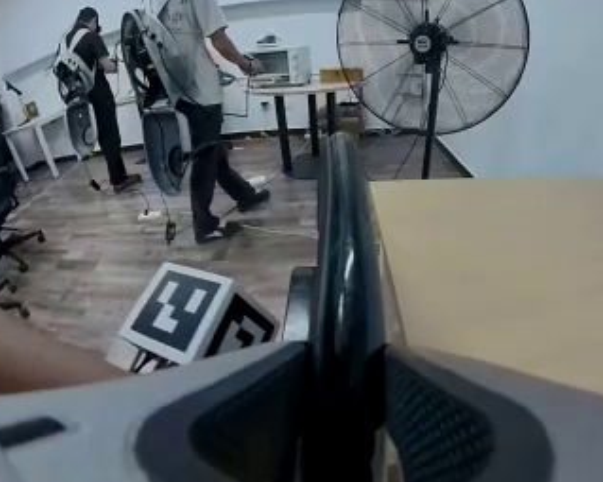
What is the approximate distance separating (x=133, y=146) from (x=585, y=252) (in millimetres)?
4269

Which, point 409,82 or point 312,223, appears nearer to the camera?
point 409,82

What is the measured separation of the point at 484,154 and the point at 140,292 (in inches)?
95.24

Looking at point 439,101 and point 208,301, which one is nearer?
point 208,301

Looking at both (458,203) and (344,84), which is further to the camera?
(344,84)

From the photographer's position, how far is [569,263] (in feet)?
1.19

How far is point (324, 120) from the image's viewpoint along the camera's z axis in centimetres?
279.1

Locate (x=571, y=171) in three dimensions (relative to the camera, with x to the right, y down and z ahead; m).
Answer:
(1.260, -0.305, 0.961)

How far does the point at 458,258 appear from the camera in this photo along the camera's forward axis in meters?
0.43

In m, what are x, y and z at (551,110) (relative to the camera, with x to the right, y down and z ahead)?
(1.254, -0.647, 1.025)

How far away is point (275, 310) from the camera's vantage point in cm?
134.1

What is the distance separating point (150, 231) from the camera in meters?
2.00

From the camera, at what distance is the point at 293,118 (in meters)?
3.11

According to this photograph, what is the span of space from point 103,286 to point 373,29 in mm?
1991

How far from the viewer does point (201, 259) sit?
66.77 inches

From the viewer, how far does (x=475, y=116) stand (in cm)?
96.9

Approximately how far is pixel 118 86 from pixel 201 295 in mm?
3699

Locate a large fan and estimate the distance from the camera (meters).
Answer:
(433, 40), 0.860 meters
